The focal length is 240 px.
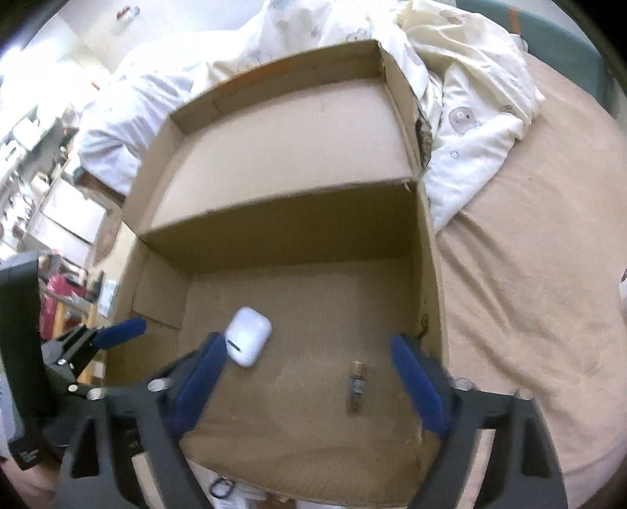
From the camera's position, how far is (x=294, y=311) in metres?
0.232

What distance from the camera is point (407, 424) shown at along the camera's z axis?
15.9 cm

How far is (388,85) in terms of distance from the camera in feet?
0.569

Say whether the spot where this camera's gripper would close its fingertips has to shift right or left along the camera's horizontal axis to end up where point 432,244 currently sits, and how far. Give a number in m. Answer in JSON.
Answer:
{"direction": "right", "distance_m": 0.061}

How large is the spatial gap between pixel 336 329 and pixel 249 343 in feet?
0.270

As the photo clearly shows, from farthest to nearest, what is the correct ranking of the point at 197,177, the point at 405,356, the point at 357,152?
the point at 197,177
the point at 357,152
the point at 405,356

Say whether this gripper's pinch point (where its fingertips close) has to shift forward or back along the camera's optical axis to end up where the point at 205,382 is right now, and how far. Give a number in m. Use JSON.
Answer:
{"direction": "back", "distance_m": 0.048}

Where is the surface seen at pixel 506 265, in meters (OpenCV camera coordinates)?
(0.178, -0.006, 0.169)

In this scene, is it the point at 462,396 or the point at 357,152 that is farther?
the point at 357,152

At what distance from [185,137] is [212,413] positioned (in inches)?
14.31

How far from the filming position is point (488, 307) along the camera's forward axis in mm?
167

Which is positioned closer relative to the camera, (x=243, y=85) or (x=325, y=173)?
(x=325, y=173)

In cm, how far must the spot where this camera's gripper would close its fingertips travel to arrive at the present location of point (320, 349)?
8.7

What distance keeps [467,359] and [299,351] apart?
150mm

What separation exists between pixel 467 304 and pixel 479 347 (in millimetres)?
40

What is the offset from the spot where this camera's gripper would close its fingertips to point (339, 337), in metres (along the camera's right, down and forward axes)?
(0.024, 0.022, 0.079)

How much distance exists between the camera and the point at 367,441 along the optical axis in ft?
0.535

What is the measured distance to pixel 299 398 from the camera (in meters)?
0.197

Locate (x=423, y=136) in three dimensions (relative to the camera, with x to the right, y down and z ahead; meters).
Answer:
(0.065, -0.079, 0.114)

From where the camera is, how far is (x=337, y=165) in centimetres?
15.2

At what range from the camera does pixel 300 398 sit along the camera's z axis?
0.644 feet

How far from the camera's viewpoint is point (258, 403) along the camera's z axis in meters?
0.206

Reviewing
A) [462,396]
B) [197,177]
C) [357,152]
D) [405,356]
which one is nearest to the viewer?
[462,396]

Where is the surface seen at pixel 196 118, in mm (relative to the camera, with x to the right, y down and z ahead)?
(-158, -210, 252)

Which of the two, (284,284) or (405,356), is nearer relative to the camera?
(405,356)

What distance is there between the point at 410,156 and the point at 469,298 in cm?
13.0

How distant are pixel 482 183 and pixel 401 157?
0.136m
